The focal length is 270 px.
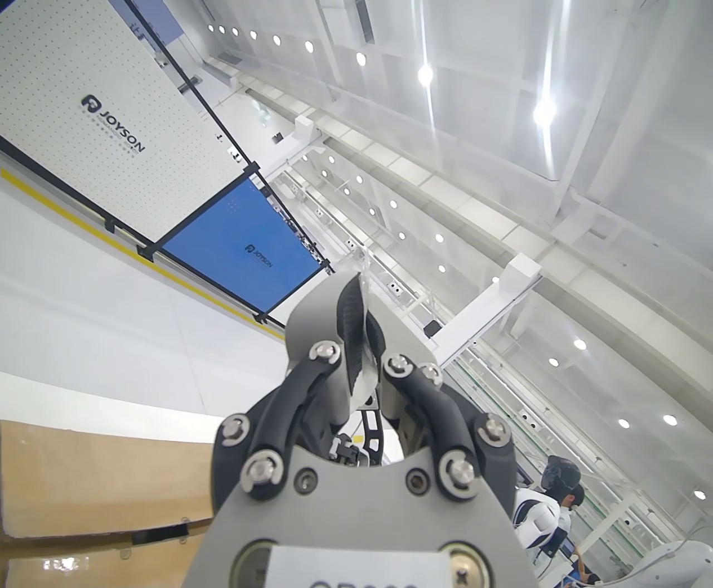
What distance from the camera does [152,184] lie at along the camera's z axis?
5.871ft

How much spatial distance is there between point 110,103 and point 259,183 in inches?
40.09

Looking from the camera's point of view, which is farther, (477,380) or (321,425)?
(477,380)

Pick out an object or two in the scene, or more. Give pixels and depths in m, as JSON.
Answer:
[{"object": "bubble wrap", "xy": [365, 289], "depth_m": 0.123}, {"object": "box", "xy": [82, 472], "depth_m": 0.214}]

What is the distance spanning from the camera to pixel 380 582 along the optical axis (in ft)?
0.14

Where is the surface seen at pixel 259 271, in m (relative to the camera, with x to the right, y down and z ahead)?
(-1.095, -0.237, 2.767)

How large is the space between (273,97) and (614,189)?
8.43 m

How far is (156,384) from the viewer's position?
4.379ft

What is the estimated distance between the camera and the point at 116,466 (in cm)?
24.5

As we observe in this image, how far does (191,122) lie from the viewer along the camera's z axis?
1689 mm

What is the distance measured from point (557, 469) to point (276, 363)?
245.6 cm

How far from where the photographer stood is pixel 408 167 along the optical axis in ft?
20.00

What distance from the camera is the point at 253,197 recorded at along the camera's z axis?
7.349 ft

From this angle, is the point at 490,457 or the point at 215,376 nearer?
the point at 490,457

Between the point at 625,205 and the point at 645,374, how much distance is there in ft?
10.22

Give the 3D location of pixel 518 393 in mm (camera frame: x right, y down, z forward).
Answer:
(3921, 2531, 6626)

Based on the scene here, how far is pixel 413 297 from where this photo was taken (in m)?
7.09

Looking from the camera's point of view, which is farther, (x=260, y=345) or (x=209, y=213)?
(x=260, y=345)
